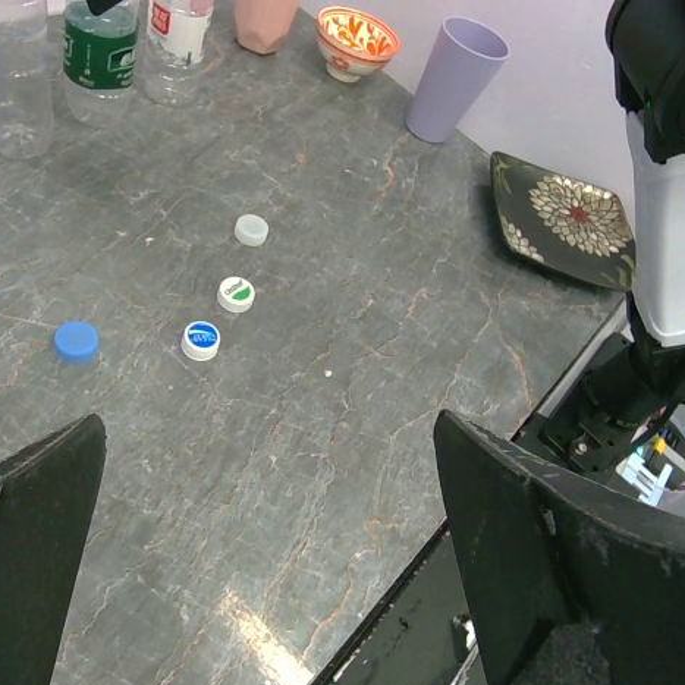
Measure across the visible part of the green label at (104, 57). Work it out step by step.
Real size ≈ 6.2 cm
Opposite edges: (65, 53), (133, 60)
Size in the image = √((133 − 65)² + (60 − 53)²) = 68 px
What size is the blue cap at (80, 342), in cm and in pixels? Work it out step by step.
Real size ≈ 3.2 cm
Opposite edges: (55, 342), (99, 342)
Size in the image = 99 − 55 = 44 px
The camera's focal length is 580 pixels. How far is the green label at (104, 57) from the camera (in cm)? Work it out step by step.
Distance from the camera = focal length × real size / size in the image = 580 × 6.2 / 68 = 52.9 cm
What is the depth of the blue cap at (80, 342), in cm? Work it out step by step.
Distance from the camera = focal length × real size / size in the image = 580 × 3.2 / 44 = 42.2 cm
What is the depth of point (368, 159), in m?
0.693
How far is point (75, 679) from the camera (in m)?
0.327
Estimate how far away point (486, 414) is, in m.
0.520
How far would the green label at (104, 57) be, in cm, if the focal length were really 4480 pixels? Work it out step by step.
Distance from the camera = focal length × real size / size in the image = 4480 × 6.2 / 68 = 408.5 cm
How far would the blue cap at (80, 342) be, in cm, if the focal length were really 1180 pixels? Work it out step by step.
Distance from the camera = focal length × real size / size in the image = 1180 × 3.2 / 44 = 85.8 cm
